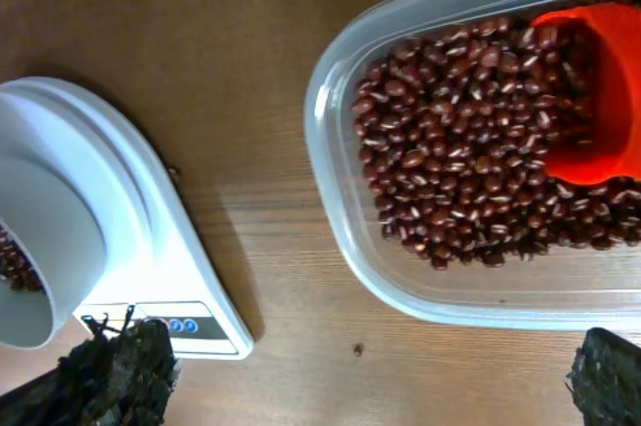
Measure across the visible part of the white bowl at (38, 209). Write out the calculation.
Physical span ≈ 10.3 cm
Opposite edges: (36, 166), (36, 347)
Span in the image = 347 − 166 = 181 px
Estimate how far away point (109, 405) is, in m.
0.074
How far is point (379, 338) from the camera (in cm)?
27.9
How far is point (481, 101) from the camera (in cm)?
15.3
